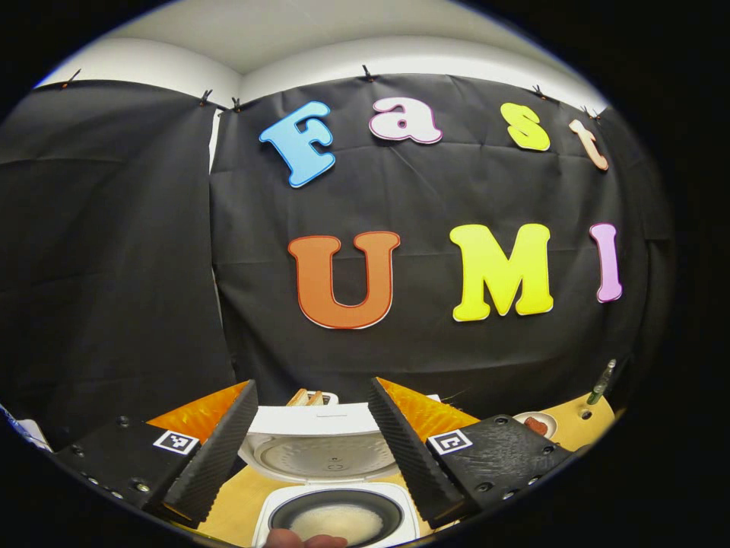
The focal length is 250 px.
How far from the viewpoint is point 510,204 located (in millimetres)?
572

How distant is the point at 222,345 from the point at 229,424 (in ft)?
2.208

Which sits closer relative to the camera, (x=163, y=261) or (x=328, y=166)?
(x=163, y=261)

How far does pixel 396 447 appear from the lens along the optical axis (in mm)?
85

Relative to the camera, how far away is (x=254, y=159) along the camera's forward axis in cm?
65.3

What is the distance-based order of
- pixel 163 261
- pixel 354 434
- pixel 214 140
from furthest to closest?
pixel 214 140, pixel 163 261, pixel 354 434

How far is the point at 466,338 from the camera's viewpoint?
600 mm

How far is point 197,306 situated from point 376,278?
20.13 inches

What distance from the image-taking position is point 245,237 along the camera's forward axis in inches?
25.42

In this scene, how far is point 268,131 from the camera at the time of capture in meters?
0.635

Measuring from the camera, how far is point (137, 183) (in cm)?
38.7

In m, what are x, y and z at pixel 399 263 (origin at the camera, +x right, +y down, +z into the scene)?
(0.091, -0.030, 0.626)

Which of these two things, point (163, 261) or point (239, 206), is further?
point (239, 206)

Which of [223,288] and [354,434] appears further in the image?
[223,288]

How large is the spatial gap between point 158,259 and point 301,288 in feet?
1.364

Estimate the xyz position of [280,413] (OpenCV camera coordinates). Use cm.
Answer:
(-7.2, 15.0, 18.2)

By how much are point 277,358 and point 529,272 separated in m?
0.780

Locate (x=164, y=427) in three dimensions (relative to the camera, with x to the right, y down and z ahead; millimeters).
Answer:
(-80, 75, 55)

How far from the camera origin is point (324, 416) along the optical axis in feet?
0.603

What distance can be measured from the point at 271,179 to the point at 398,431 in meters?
0.767

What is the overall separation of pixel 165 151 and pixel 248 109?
0.385 m

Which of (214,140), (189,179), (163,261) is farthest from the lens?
(214,140)

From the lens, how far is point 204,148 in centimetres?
57.8
